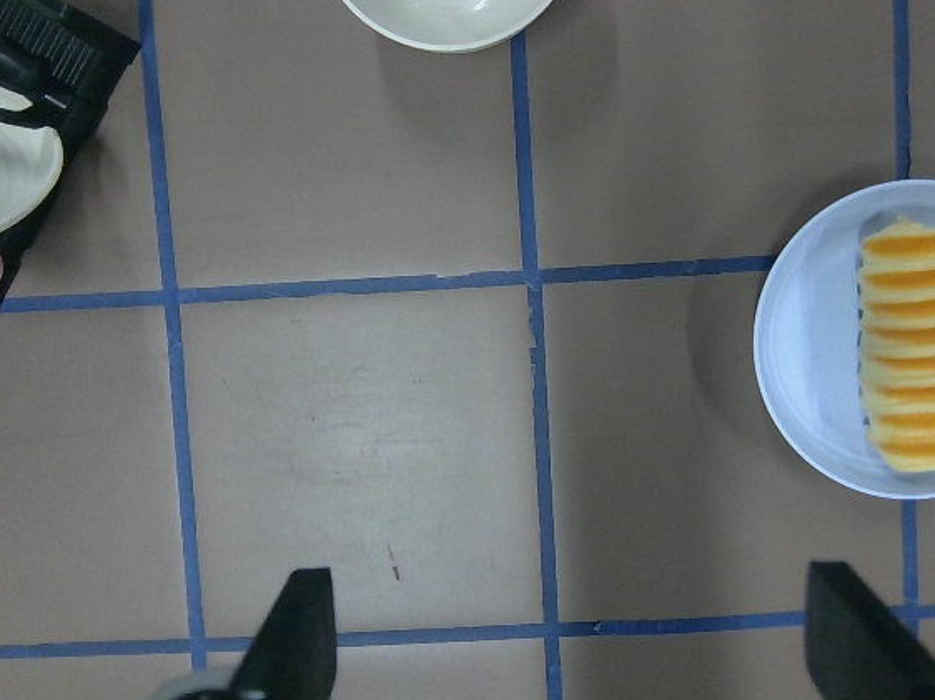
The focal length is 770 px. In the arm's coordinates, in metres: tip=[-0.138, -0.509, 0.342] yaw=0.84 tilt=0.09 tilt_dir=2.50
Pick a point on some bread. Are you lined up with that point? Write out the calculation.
Bread: pixel (917, 346)
Going straight down, the gripper lands at: (533, 379)
Offset right in the image ≈ 0.227 m
Offset up in the image ≈ 0.021 m
Image right, in the arm's axes = (cos(yaw), sin(yaw)) = (cos(0.84), sin(0.84)) = (0.667, 0.745)
Image up, in the arm's axes = (-sin(yaw), cos(yaw)) = (-0.745, 0.667)
Move = offset right · image right + offset up · image up = 0.227 · (0.667, 0.745) + 0.021 · (-0.745, 0.667) = (0.136, 0.183) m
Goal = tip + move = (-0.138, -0.509) + (0.136, 0.183) = (-0.002, -0.326) m
Distance to move = √(0.136² + 0.183²) = 0.228 m
Lined up (within 0.02 m)? 0.228 ≥ 0.02, so no
